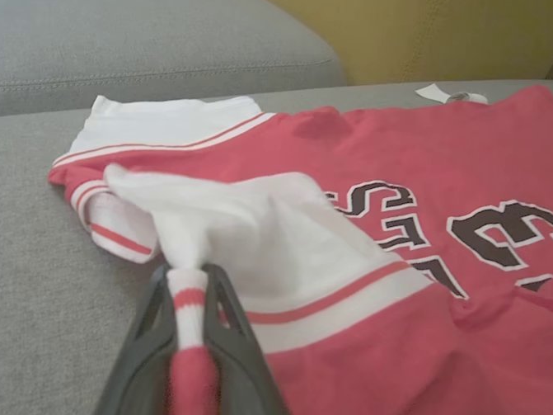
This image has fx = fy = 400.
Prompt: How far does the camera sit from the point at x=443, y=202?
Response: 25.4 cm.

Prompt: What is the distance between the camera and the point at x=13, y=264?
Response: I'd estimate 16.5 cm.

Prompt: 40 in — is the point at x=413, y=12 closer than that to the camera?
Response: Yes

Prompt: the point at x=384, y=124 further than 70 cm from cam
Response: No

